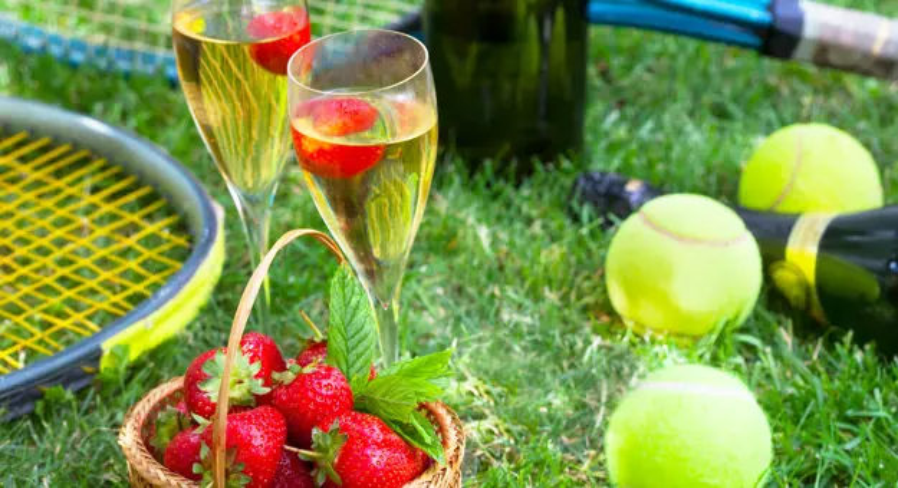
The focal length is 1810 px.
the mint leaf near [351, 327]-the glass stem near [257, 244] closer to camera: The mint leaf.
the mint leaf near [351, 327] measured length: 4.9 centimeters.
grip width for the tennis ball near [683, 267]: 6.8 centimeters.
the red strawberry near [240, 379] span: 3.9 centimeters.
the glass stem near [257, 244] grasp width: 0.8 centimeters.
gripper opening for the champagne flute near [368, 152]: 5.2 centimeters.
